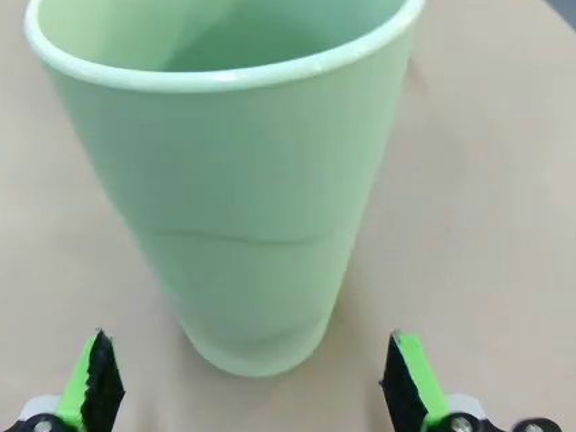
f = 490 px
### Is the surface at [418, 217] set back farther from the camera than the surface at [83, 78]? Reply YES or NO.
YES

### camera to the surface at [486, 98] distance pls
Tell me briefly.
32 cm from the camera.

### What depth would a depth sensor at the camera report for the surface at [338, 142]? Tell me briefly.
Close to 10 cm.

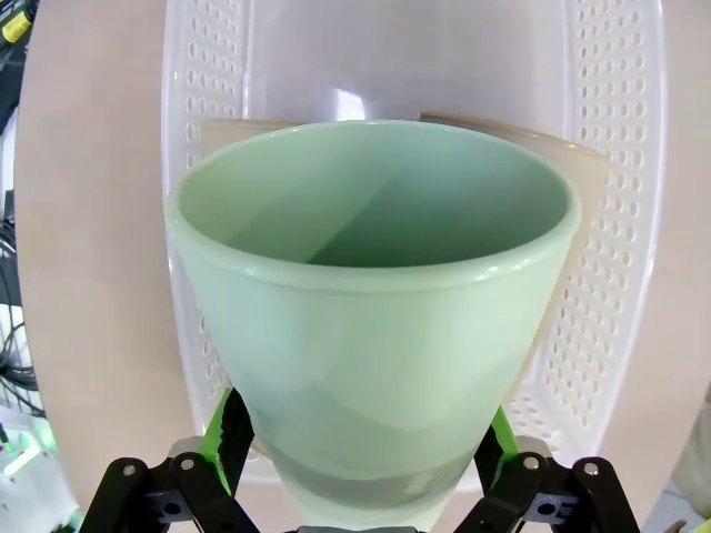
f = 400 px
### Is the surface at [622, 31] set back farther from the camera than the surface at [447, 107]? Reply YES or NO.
NO

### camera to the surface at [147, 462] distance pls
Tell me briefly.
27 cm from the camera.

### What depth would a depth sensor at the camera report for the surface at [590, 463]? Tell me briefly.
Close to 8 cm.

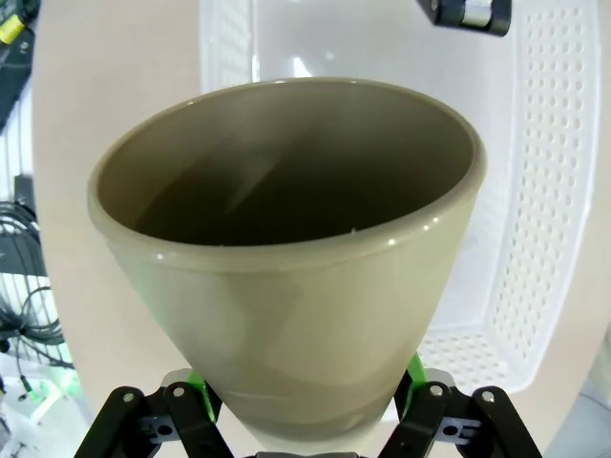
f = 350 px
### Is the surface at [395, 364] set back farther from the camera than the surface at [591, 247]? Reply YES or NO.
NO

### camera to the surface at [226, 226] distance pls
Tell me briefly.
12 cm from the camera.

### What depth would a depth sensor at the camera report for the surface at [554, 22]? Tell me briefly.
Close to 15 cm.

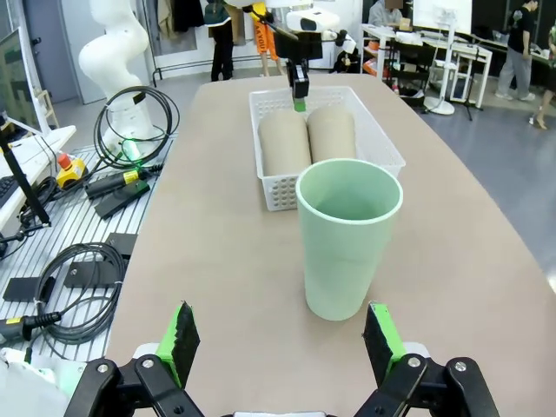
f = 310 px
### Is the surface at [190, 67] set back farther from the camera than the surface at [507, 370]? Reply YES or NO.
YES

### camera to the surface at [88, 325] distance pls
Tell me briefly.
48 cm from the camera.

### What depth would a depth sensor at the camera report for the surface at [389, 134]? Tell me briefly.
Close to 64 cm.

